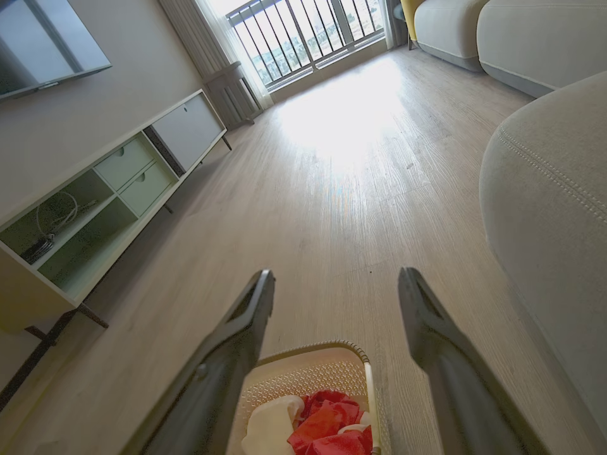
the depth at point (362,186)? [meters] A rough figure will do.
roughly 1.19 m

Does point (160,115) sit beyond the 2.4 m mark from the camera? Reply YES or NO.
NO

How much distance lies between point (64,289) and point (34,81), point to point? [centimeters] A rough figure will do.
roughly 118 cm

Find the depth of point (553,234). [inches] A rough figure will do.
roughly 12 in

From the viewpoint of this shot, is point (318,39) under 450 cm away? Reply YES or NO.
YES

